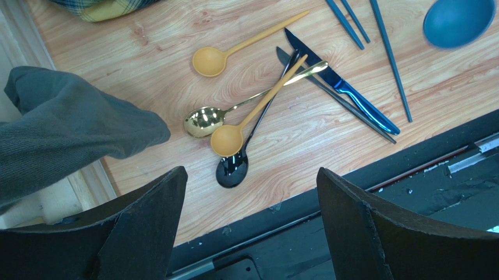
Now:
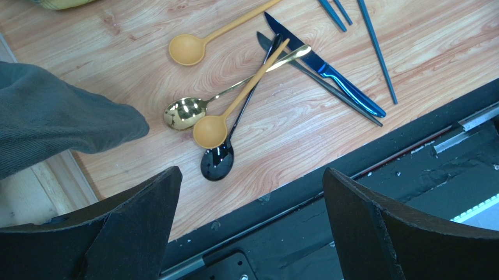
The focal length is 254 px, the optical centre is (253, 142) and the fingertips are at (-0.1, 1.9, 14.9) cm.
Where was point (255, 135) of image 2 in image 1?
[270, 146]
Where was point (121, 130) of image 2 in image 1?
[146, 137]
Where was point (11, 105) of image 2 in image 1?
[60, 115]
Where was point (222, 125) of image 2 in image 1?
[238, 134]
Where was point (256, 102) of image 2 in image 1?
[272, 114]
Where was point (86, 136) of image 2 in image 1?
[118, 144]
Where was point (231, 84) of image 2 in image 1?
[249, 95]
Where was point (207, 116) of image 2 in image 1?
[225, 126]
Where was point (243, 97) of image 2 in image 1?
[260, 109]
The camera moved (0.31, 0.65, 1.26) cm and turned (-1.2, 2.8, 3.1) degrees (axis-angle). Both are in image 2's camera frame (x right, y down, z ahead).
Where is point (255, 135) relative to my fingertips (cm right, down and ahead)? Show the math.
Same point in image 1: (270, 146)
Lens distortion: small
Corrected for the turn = (270, 146) rotated by (1.2, -2.8, -3.1) degrees = (258, 140)
Disparity in y = 140 - 135 = 5 px, too small to triangulate
Estimated depth ≈ 34.0 cm
Right of the camera = (x - centre x) × depth / focal length = (255 - 253) × 34.0 / 254 = 0.3 cm
Down from the camera = (y - centre y) × depth / focal length = (135 - 142) × 34.0 / 254 = -0.9 cm
From the fingertips = (right, down, depth) - fingertips = (0.3, -0.9, 34.0) - (-0.1, 1.9, 14.9) = (0.4, -2.8, 19.1) cm
Between the fingers? no
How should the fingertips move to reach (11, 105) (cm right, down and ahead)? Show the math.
Same point in image 1: (60, 115)
Lens distortion: small
Corrected for the turn = (60, 115) rotated by (1.2, -2.8, -3.1) degrees = (38, 120)
Disparity in x = 38 - 11 = 27 px
Pixels from centre = 38 - 253 = -215 px
Depth = (focal length × move right - pixels from centre × move ahead) / disparity = (254 × 0.31 - (-215) × 1.26) / 27 = (78.74 - (-270.9)) / 27 = 349.64 / 27 = 12.9 cm
Right of the camera = (x - centre x) × depth / focal length = (11 - 253) × 12.9 / 254 = -12.3 cm
Down from the camera = (y - centre y) × depth / focal length = (105 - 142) × 12.9 / 254 = -1.9 cm
From the fingertips = (right, down, depth) - fingertips = (-12.3, -1.9, 12.9) - (-0.1, 1.9, 14.9) = (-12.2, -3.8, -2.0) cm
Between the fingers? no
